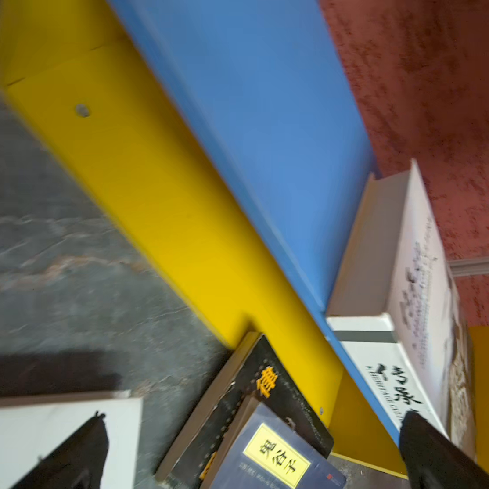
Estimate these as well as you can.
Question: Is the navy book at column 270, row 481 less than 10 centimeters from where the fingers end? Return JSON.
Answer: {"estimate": false}

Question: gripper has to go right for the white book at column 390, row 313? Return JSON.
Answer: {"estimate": true}

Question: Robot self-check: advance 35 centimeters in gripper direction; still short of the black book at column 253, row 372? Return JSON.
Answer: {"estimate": false}

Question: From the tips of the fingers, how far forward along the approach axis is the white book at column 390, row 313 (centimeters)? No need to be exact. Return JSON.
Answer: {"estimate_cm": 8}

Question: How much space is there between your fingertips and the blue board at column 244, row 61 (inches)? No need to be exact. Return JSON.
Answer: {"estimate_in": 7}

